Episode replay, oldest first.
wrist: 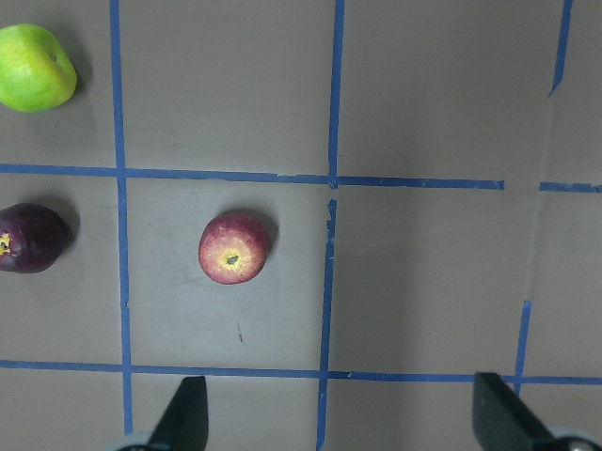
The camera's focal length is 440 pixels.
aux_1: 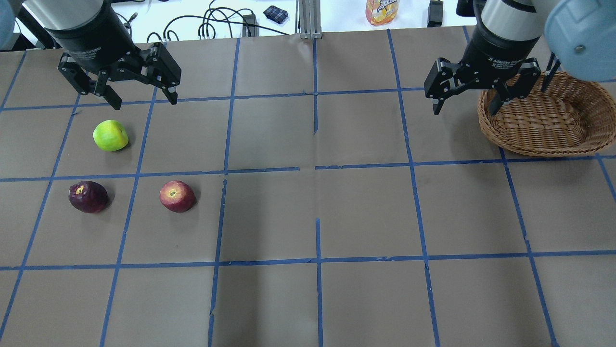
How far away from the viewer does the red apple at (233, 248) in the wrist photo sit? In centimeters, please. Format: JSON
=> {"value_cm": 44.5}
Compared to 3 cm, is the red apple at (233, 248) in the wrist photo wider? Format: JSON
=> {"value": true}
